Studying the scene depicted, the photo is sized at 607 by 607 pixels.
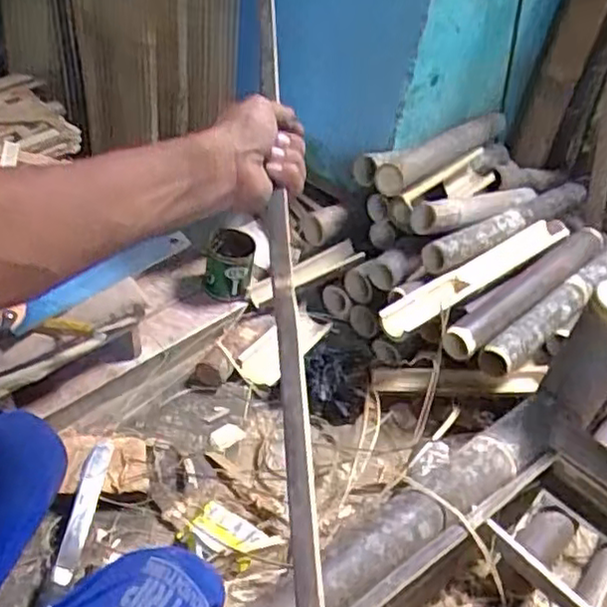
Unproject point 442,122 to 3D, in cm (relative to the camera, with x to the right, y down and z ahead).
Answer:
(33.3, -43.6, 173.5)

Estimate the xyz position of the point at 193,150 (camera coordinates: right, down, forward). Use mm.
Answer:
(-78, -107, 484)

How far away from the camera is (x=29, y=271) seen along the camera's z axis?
0.404 meters

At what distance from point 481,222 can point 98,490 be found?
35.32 inches

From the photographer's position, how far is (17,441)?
66.6 centimetres

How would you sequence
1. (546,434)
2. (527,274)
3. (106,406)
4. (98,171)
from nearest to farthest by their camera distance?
(98,171) < (546,434) < (106,406) < (527,274)

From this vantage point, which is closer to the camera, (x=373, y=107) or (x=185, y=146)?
(x=185, y=146)

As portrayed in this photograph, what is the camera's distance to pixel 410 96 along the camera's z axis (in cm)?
150.2

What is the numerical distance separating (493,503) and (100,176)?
0.598 metres

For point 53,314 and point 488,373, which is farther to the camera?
point 488,373

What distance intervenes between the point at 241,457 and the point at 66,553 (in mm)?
345

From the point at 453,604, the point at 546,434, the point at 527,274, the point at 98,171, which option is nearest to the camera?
the point at 98,171

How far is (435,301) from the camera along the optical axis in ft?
4.288

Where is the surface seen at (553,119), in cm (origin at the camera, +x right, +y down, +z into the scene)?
(69.2, -50.7, 201.8)

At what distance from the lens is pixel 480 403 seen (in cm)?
132.0

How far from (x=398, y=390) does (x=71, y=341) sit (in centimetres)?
64.4

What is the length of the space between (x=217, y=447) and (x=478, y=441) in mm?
503

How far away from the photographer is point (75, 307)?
1058mm

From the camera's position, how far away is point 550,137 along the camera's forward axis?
6.572 feet

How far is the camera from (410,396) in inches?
52.96

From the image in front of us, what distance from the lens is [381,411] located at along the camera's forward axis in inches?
51.85

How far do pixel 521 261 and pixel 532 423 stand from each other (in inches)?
21.51

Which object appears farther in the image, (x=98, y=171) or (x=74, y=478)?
(x=74, y=478)
